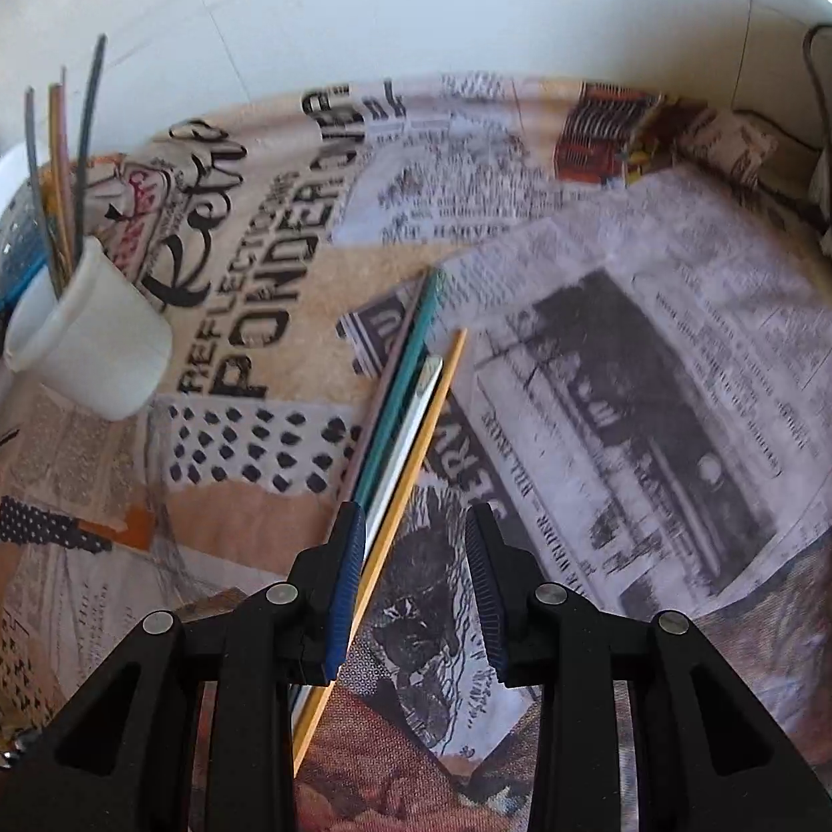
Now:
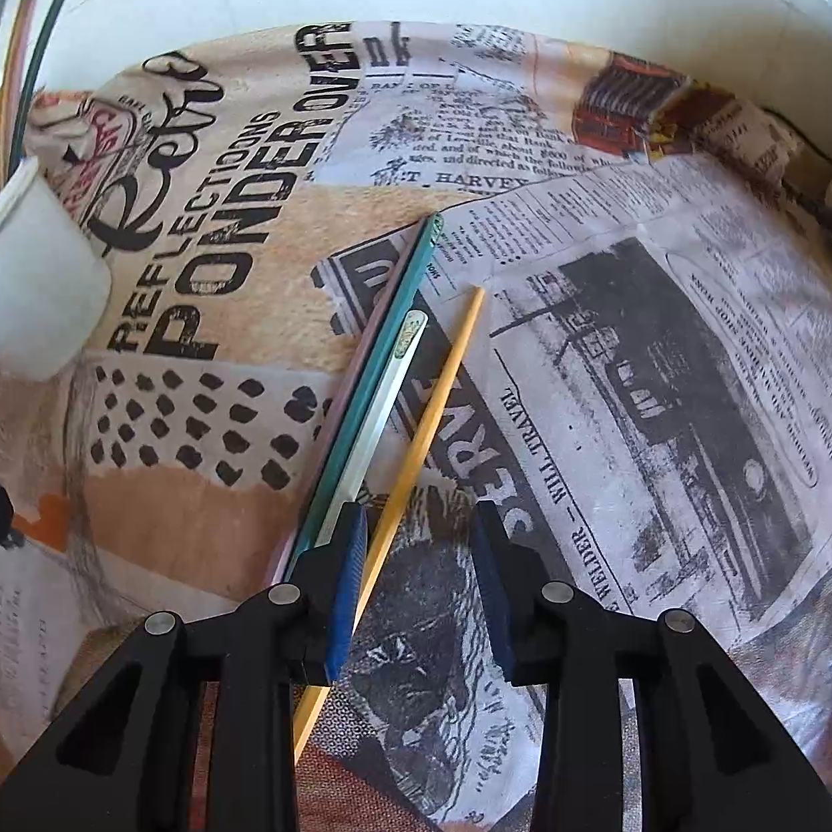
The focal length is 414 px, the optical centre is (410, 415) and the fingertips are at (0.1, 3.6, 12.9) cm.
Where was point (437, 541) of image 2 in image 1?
[434, 527]
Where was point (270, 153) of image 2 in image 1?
[294, 215]
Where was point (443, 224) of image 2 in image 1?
[438, 276]
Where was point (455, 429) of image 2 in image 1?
[446, 443]
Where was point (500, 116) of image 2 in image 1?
[489, 160]
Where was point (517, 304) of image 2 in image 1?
[496, 341]
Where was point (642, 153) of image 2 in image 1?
[619, 178]
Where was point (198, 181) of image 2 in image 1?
[236, 244]
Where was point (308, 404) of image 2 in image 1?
[339, 430]
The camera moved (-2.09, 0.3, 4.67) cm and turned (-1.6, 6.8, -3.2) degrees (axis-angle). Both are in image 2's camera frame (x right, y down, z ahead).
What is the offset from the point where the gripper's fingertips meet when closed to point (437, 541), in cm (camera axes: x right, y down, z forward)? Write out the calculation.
In image 1: (434, 527)
Lens distortion: small
Corrected for the turn = (434, 527) rotated by (1.6, -6.8, 3.2) degrees = (379, 515)
Parallax in x = 379 − 437 = -58 px
Pixels from centre = 379 − 410 = -31 px
Depth = (focal length × move right − pixels from centre × move ahead) / parallax = (414 × (-2.09) − (-31) × 4.67) / (-58) = (-865.26 − (-144.77)) / (-58) = -720.49 / (-58) = 12.4 cm
Right of the camera ≈ 0.9 cm
Down from the camera ≈ 3.9 cm
From the fingertips = (right, down, depth) − fingertips = (0.9, 3.9, 12.4) − (0.1, 3.6, 12.9) = (0.8, 0.3, -0.5) cm
If I closed now, would that point be between the fingertips? yes
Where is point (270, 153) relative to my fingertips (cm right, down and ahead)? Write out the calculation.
In image 1: (294, 215)
Lens distortion: too large to triangulate
Depth ≈ 20.8 cm
Right of the camera ≈ -8.7 cm
Down from the camera ≈ -16.2 cm
From the fingertips = (right, down, depth) − fingertips = (-8.7, -16.2, 20.8) − (0.1, 3.6, 12.9) = (-8.8, -19.8, 7.9) cm
If I closed now, would that point be between the fingertips? no
